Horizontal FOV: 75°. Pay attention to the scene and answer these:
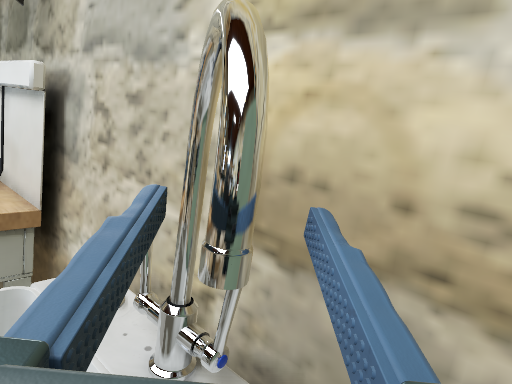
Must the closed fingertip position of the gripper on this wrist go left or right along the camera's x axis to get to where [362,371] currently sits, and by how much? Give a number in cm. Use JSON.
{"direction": "right", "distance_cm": 3.8}

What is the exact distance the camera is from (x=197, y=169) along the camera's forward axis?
0.33m

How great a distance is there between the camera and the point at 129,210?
0.433 feet

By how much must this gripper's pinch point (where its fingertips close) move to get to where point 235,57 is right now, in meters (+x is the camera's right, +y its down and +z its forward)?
(0.000, -0.072, -0.015)

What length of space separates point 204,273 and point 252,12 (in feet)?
0.44

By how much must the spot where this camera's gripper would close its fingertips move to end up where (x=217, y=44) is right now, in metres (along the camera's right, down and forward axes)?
(-0.019, -0.119, 0.077)

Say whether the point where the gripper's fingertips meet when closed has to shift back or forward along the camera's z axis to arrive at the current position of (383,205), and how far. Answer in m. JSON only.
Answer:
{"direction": "forward", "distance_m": 0.141}

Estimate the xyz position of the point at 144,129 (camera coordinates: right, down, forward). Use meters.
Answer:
(-0.192, -0.108, 0.570)

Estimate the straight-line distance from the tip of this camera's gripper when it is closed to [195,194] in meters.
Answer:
0.17

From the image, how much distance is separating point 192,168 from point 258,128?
0.19m

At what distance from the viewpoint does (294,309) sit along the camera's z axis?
0.38 m

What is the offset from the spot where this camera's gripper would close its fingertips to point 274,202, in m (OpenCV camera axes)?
(0.031, 0.002, 0.220)

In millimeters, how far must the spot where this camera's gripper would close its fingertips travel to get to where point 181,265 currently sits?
204

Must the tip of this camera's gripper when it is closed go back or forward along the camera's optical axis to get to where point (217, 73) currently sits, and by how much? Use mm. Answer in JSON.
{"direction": "forward", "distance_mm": 114}

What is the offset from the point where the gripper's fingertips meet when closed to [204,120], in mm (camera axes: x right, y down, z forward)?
(-40, -78, 148)

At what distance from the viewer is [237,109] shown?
0.14 metres

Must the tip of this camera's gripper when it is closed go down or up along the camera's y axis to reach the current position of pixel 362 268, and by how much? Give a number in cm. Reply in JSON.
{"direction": "down", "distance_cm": 1.8}

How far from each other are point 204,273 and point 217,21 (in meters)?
0.15

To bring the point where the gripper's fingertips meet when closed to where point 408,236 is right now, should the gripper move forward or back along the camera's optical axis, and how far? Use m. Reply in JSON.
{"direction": "forward", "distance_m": 0.129}

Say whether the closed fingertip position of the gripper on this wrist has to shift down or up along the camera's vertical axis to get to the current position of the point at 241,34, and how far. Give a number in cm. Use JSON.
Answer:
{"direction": "up", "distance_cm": 8.5}
